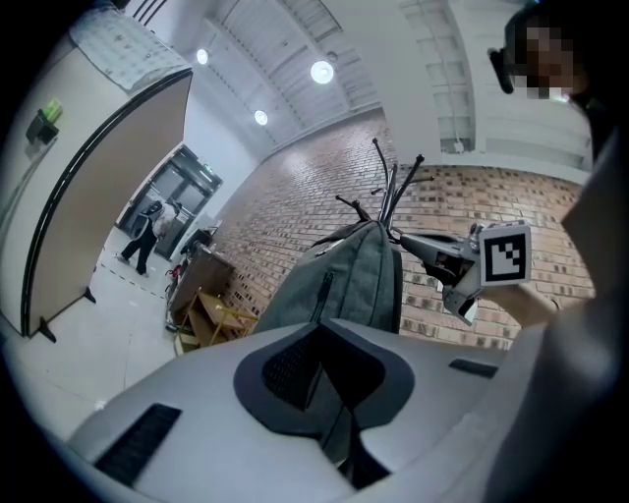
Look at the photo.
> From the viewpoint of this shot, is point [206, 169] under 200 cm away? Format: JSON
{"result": false}
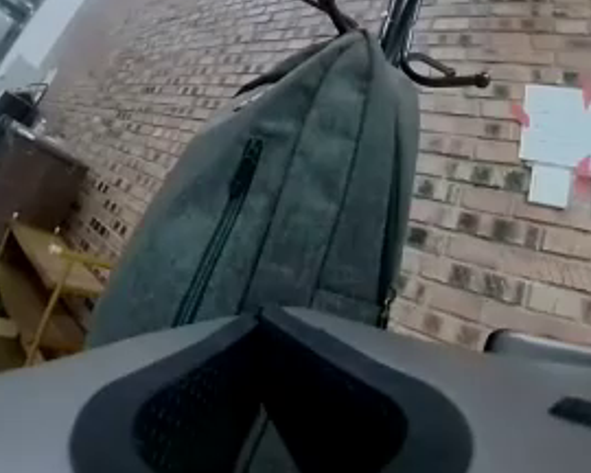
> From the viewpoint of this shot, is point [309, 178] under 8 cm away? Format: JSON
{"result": false}
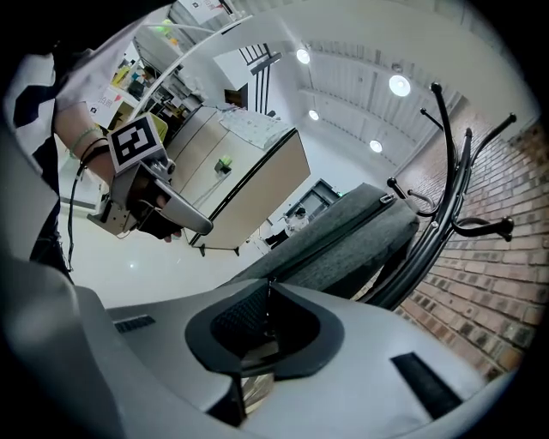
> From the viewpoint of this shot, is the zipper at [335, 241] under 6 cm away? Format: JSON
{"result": false}
